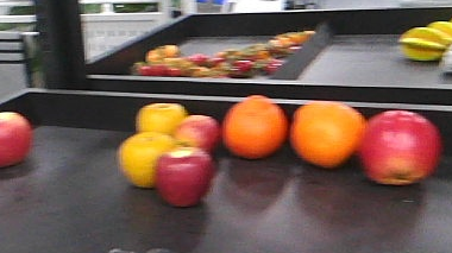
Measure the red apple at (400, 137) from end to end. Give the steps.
Real size ≈ 9.6 cm
Opposite edges: (400, 111), (400, 184)
Size in the image = 184 - 111 = 73 px
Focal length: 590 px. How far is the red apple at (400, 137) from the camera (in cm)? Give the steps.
Distance = focal length * real size / size in the image = 590 * 9.6 / 73 = 77.6 cm
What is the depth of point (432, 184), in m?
0.779
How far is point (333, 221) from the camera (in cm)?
71.3
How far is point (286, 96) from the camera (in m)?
1.041
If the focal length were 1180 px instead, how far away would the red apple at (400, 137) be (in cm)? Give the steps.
Distance = focal length * real size / size in the image = 1180 * 9.6 / 73 = 155.2 cm
